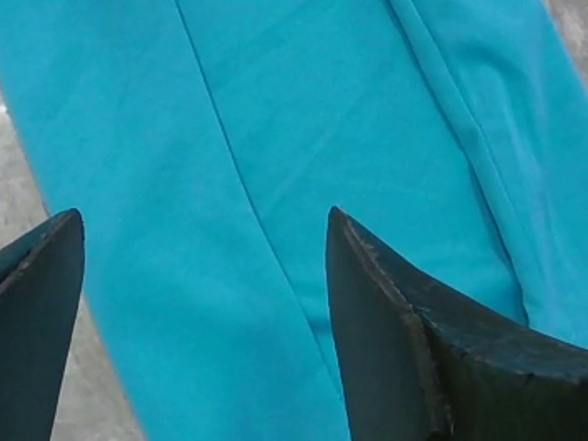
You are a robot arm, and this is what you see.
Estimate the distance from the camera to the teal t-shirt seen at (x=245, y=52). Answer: 317 mm
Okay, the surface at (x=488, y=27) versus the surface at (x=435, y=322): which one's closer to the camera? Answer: the surface at (x=435, y=322)
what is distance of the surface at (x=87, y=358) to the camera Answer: 300 mm
